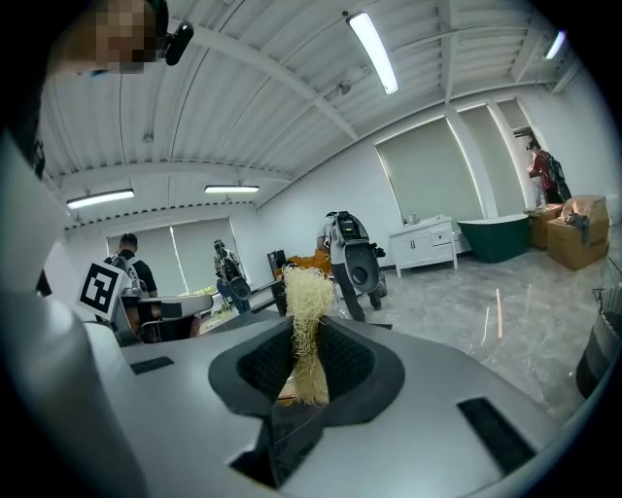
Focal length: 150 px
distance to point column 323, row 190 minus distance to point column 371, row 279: 2.19 metres
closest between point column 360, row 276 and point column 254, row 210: point column 360, row 276
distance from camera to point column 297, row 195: 3.88 metres
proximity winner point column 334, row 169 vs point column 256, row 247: point column 334, row 169
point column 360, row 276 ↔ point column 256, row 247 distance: 4.10 metres
